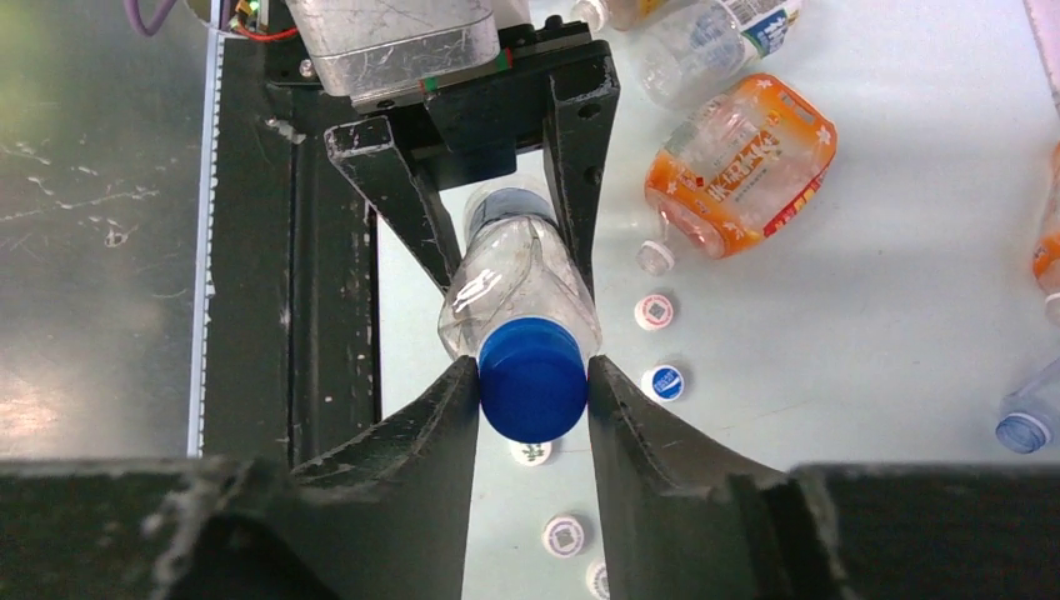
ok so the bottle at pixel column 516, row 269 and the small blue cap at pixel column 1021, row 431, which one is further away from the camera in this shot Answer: the small blue cap
